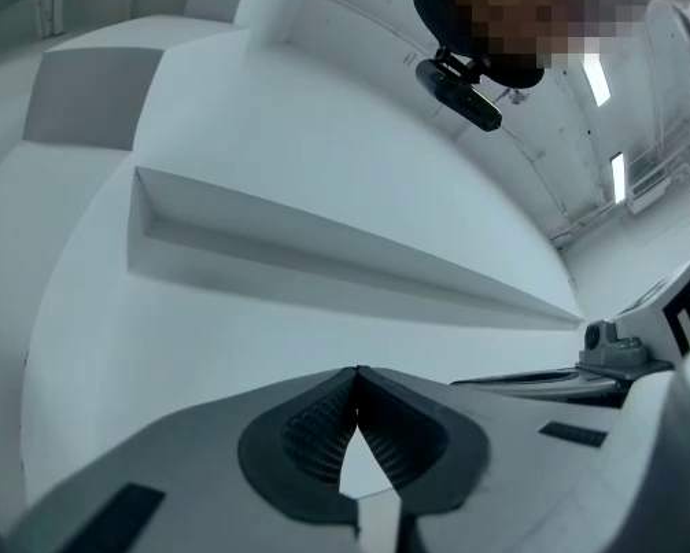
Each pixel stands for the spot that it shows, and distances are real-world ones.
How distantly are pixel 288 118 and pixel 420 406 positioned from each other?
0.71 m

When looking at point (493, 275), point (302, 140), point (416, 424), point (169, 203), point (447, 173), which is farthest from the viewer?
point (447, 173)

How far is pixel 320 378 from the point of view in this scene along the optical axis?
0.10 metres

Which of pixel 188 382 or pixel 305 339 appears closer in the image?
pixel 188 382

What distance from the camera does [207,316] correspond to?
1.245 ft

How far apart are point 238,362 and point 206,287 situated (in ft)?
0.56

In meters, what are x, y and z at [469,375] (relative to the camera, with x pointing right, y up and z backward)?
(0.453, -0.366, -0.649)

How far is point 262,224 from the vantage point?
17.15 inches

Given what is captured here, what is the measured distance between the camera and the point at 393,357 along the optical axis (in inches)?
21.24

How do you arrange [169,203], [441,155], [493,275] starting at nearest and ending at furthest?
1. [169,203]
2. [493,275]
3. [441,155]

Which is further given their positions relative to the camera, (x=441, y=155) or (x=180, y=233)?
(x=441, y=155)

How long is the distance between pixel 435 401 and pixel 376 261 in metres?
0.53

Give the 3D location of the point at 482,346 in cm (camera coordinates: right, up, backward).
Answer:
(56.8, -29.7, -74.5)

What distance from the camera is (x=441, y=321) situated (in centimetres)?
68.5

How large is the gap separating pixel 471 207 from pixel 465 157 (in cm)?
101.7

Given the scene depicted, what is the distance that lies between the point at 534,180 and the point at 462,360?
9.033ft

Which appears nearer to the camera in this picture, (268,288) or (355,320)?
(268,288)

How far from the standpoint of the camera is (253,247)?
48.3 centimetres

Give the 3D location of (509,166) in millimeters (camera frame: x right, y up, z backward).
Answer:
(1881, 1250, -1801)

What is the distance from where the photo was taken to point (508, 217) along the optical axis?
1304 millimetres

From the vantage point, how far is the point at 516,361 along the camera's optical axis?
845 mm

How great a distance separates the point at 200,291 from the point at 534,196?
3.55 m

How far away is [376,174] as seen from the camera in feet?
1.93
